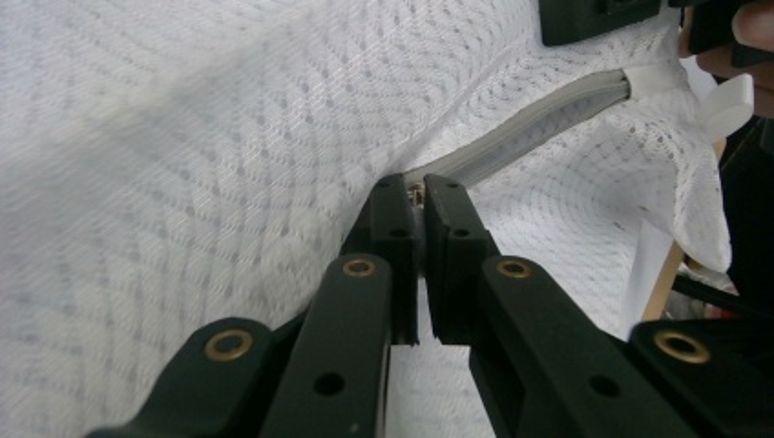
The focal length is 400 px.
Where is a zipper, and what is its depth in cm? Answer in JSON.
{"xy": [597, 92], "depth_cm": 14.3}
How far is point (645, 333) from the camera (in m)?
0.06
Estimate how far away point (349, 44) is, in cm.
12.7
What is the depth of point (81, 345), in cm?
7.8
